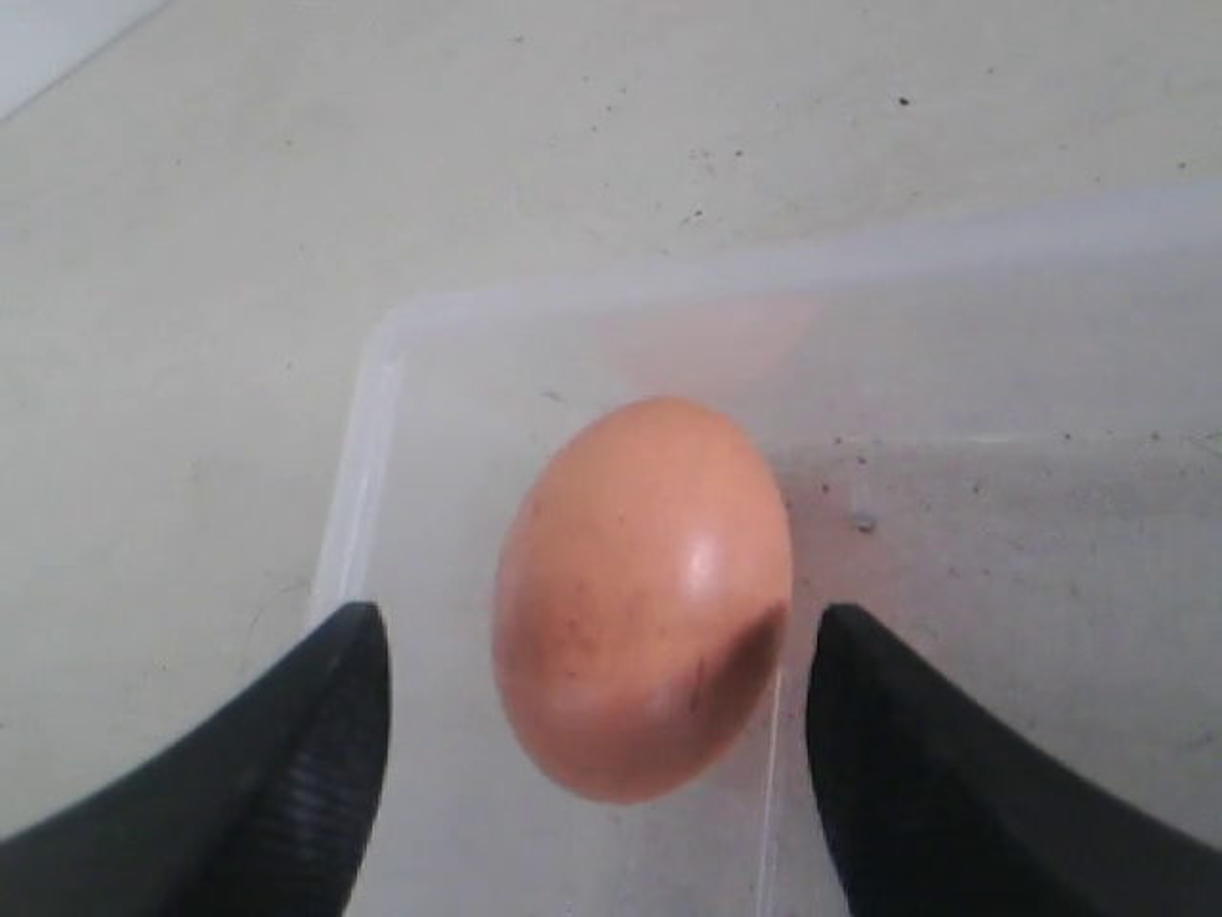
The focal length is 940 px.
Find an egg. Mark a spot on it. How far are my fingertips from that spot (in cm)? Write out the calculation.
Where the fingertips would meet: pixel (604, 670), depth ~ 12.0 cm
Egg: pixel (640, 598), depth ~ 12.0 cm
Ahead = object depth - fingertip depth = 12.0 - 12.0 = 0.0 cm
Right of the fingertips ~ 0.5 cm
Down from the fingertips ~ -0.9 cm
Total distance = sqrt(ahead**2 + right**2 + down**2) = sqrt(0.0**2 + 0.5**2 + (-0.9)**2) = 1.0 cm
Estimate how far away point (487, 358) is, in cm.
21.4
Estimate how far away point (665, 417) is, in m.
0.128
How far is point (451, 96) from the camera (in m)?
0.245
